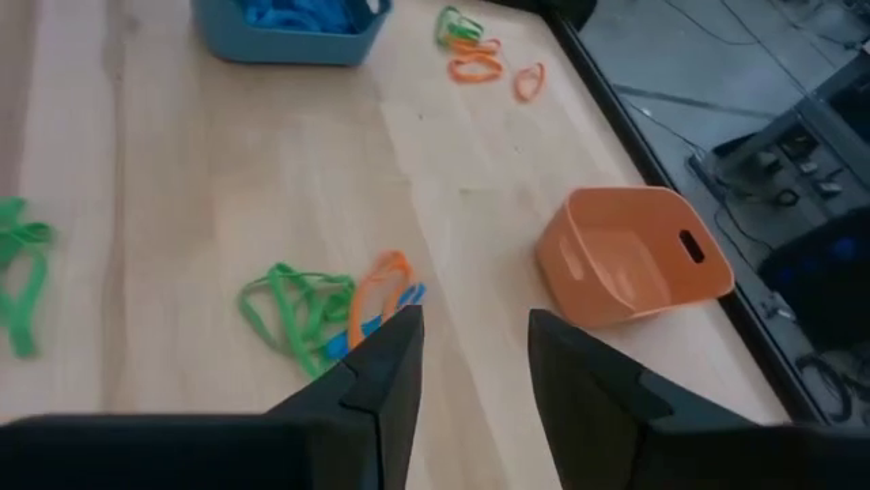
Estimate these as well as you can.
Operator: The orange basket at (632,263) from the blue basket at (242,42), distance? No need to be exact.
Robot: Somewhere around 37cm.
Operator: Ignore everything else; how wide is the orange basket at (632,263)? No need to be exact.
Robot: Around 11cm across.
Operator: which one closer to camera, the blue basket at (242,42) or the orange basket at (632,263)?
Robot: The blue basket is nearer.
